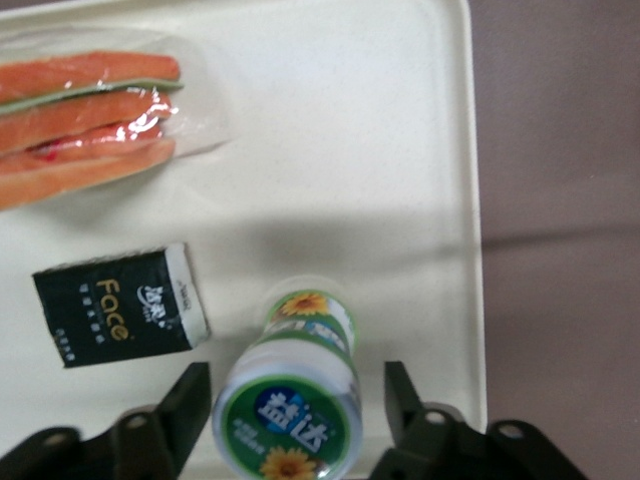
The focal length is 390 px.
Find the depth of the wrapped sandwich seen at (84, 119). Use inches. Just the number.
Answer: 5.9
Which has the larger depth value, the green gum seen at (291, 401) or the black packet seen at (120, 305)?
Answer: black packet
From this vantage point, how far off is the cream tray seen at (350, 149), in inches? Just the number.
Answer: 7.7
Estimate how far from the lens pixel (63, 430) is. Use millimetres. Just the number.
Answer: 100
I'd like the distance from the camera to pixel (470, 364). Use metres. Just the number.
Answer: 0.209
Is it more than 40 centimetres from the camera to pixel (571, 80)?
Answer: No
